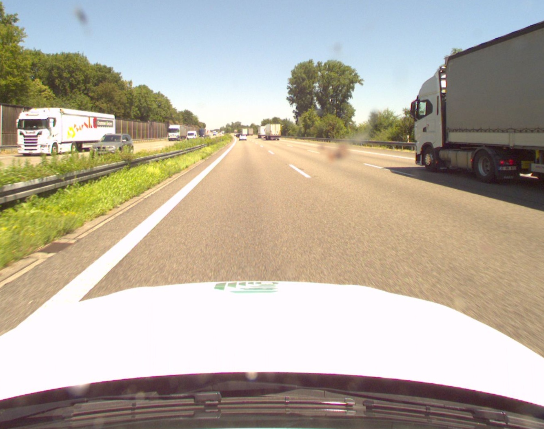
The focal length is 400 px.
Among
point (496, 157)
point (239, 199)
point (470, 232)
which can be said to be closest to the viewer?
point (470, 232)

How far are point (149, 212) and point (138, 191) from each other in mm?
2540

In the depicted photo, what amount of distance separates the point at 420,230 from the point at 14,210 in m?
6.65

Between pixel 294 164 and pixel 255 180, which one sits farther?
pixel 294 164

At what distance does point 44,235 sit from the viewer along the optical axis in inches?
223

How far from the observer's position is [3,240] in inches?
196

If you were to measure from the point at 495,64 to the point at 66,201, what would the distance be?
38.2ft

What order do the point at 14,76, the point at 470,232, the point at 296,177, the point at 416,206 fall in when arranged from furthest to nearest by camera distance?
the point at 14,76, the point at 296,177, the point at 416,206, the point at 470,232

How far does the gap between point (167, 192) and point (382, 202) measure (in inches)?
219

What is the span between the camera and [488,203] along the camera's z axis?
8.81 metres

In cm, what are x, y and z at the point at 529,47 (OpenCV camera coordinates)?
(637, -410, 973)

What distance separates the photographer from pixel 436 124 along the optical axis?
14949mm

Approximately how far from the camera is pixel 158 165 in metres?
15.3

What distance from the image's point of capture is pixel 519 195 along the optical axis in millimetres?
9758

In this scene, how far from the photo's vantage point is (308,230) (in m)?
6.44

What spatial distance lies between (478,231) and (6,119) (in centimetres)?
4433

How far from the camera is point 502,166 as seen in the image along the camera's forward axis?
11.5 m

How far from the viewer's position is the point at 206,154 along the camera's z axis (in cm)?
2832

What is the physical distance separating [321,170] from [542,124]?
836cm

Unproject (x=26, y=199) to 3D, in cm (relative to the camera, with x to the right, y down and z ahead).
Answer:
(-468, -26, 728)

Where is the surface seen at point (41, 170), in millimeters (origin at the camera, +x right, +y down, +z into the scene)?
(-4906, -904, 8027)

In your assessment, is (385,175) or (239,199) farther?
(385,175)
